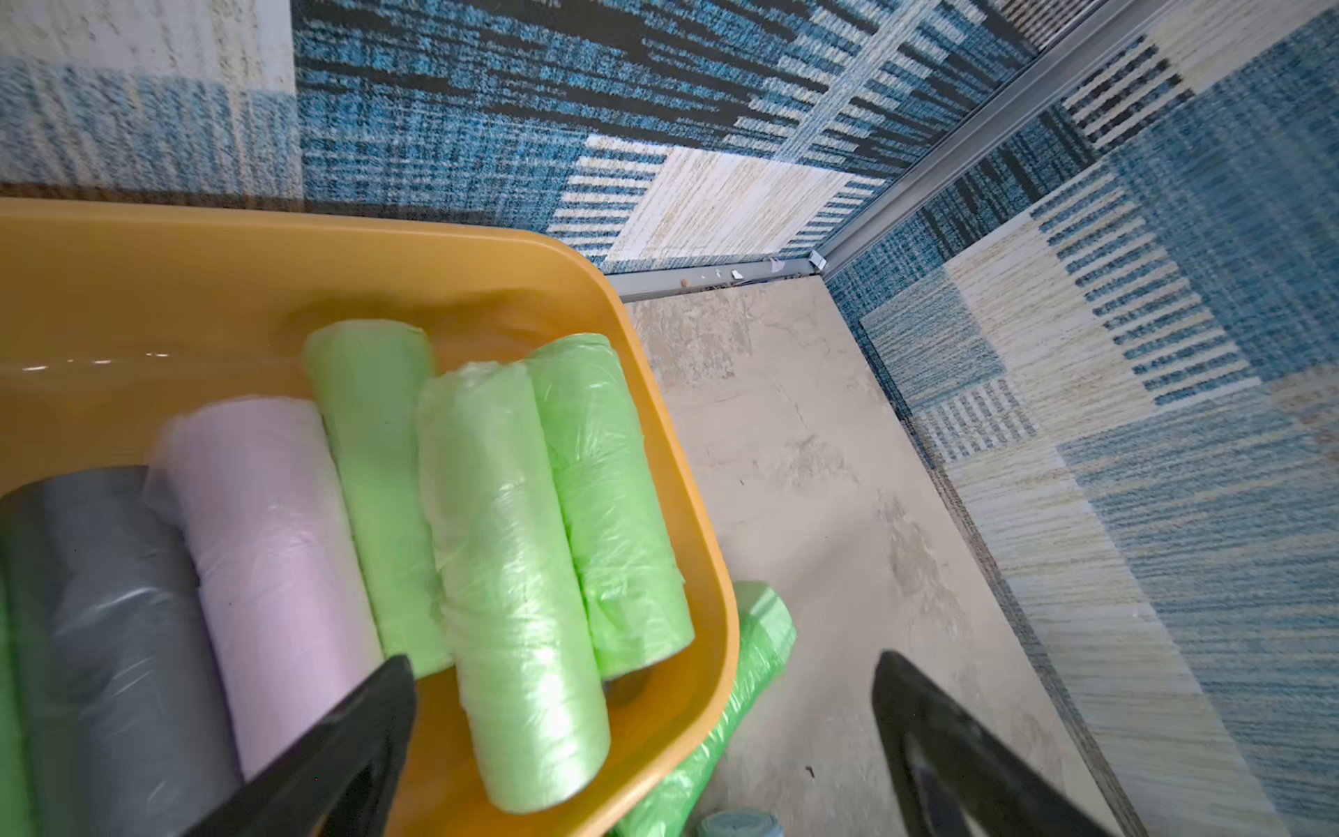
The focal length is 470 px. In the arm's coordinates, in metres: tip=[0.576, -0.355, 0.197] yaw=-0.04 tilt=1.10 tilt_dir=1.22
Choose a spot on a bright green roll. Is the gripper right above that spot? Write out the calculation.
Bright green roll: pixel (532, 695)
Going straight down, the gripper lands at: (519, 684)
Gap right in the image ≈ 0.005 m
Gap up in the image ≈ -0.003 m
Image right, in the arm's axes = (cos(yaw), sin(yaw)) = (cos(-0.04), sin(-0.04)) = (0.999, -0.040)
Image up, in the arm's axes = (-sin(yaw), cos(yaw)) = (0.040, 0.999)
Move = gap right × image right + gap up × image up = 0.005 × (0.999, -0.040) + (-0.003) × (0.040, 0.999) = (0.005, -0.003) m
New position = tip + move = (0.576, -0.355) + (0.005, -0.003) = (0.581, -0.358) m
Length of the move = √(0.005² + (-0.003)²) = 0.006 m
Lined up (within 0.02 m)? 0.006 < 0.02, so yes
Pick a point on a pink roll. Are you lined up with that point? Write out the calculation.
Pink roll: pixel (244, 480)
Going straight down, the gripper lands at: (519, 684)
Gap right in the image ≈ -0.095 m
Gap up in the image ≈ 0.054 m
Image right, in the arm's axes = (cos(yaw), sin(yaw)) = (cos(-0.04), sin(-0.04)) = (0.999, -0.040)
Image up, in the arm's axes = (-sin(yaw), cos(yaw)) = (0.040, 0.999)
Move = gap right × image right + gap up × image up = -0.095 × (0.999, -0.040) + 0.054 × (0.040, 0.999) = (-0.093, 0.058) m
New position = tip + move = (0.576, -0.355) + (-0.093, 0.058) = (0.483, -0.297) m
Length of the move = √((-0.093)² + 0.058²) = 0.110 m
Lined up (within 0.02 m)? 0.110 ≥ 0.02, so no
